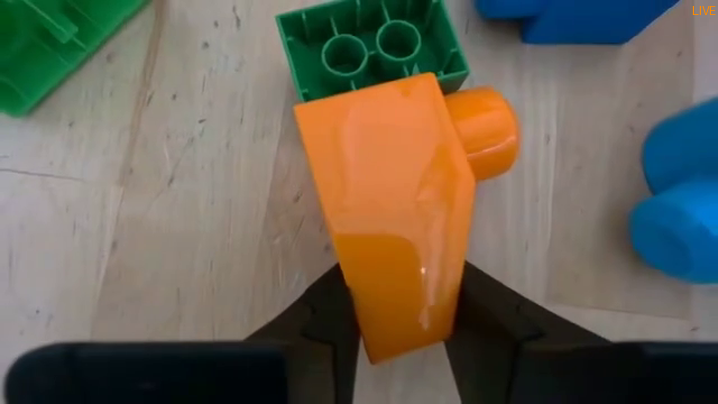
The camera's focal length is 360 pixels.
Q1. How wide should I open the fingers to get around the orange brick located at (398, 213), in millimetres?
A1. 33mm

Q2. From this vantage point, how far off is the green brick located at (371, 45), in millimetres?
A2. Maybe 105mm.

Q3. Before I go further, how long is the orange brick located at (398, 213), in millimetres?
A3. Looks like 59mm.

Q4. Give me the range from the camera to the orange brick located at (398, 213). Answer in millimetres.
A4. It's about 78mm away.

